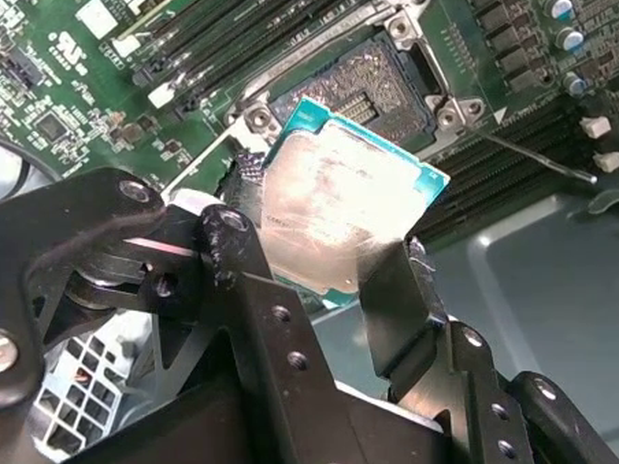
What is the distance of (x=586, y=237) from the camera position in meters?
0.251

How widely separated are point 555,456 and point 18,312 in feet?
0.312

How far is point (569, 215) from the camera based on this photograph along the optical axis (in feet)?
0.878

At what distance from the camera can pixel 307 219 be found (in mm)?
145

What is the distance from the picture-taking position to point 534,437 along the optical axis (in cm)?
10.5

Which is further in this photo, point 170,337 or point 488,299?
point 488,299

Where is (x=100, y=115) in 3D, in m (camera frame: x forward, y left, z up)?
(0.249, 0.096, 0.054)

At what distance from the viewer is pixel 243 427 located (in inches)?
2.80

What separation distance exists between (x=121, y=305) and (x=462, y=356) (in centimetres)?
6.7

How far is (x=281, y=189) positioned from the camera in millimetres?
140

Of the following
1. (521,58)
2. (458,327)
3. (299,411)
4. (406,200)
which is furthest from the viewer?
(521,58)

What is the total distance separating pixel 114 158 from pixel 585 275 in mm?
221

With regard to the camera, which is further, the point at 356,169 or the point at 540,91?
the point at 540,91

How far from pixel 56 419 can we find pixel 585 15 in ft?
1.028

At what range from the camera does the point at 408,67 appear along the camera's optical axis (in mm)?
239

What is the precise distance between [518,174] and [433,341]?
0.175 meters

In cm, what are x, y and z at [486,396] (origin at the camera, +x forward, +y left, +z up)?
(9.8, -3.2, -3.0)

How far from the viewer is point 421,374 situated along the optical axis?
11.6 centimetres

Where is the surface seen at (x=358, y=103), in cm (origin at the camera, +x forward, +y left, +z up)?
(24.6, -2.1, 5.7)

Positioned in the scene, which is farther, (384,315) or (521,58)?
(521,58)

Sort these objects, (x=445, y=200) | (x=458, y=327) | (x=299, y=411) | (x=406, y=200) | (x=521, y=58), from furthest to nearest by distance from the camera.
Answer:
(x=445, y=200), (x=521, y=58), (x=406, y=200), (x=458, y=327), (x=299, y=411)

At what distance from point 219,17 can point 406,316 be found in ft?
0.509

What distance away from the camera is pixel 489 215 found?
0.282m
